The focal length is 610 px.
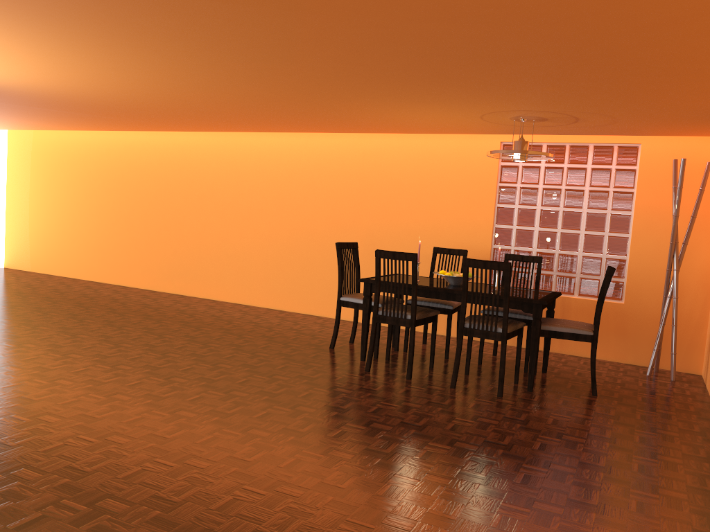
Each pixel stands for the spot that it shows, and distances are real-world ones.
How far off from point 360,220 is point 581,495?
3.76 m

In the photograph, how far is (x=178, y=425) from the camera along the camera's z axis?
2.78 metres

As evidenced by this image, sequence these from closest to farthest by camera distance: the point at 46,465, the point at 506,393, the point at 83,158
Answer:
1. the point at 46,465
2. the point at 506,393
3. the point at 83,158

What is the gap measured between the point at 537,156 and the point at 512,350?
69.2 inches

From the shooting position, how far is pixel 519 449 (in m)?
2.80

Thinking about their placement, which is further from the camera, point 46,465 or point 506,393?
point 506,393

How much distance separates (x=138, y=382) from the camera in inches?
134

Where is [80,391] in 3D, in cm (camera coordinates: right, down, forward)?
(-142, 65, 317)

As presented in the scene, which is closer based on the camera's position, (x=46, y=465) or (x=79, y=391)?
(x=46, y=465)

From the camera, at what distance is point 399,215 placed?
561 cm

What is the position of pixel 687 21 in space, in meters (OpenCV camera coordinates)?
(1.09, -0.80, 2.01)

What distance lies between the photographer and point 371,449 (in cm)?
267

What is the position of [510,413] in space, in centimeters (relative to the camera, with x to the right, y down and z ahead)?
(84, 80, 332)

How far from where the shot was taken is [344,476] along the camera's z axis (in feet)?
7.77

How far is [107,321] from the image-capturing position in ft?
16.5

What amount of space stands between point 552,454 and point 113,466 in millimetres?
1857

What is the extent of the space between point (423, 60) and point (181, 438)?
1.96 metres

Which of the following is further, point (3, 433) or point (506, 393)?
point (506, 393)

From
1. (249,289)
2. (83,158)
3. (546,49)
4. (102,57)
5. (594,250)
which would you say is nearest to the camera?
(546,49)

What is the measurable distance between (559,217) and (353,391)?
2.51 meters

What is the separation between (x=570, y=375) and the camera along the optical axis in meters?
4.30

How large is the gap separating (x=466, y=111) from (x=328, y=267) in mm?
2484

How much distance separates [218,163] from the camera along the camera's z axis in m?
6.47
